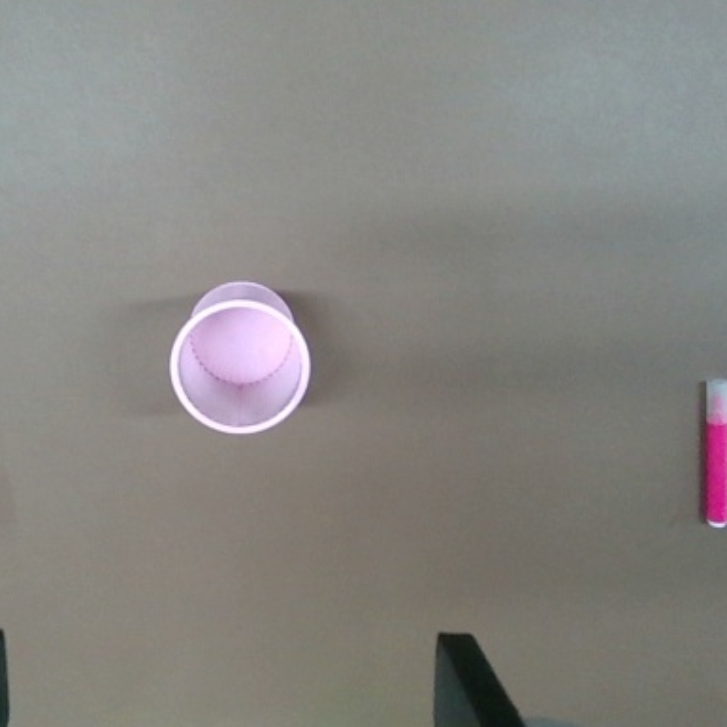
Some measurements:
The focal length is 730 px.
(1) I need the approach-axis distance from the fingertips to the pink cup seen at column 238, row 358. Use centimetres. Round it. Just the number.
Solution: 41
